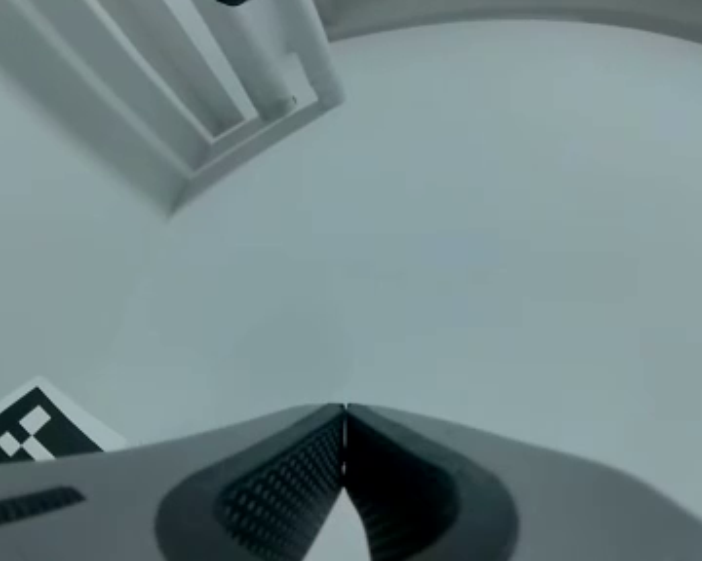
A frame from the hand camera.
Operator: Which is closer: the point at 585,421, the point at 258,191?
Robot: the point at 585,421
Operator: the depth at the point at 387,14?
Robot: ~0.962 m
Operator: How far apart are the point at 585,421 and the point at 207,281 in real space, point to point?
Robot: ~0.746 m
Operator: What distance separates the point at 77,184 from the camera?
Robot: ~0.540 m
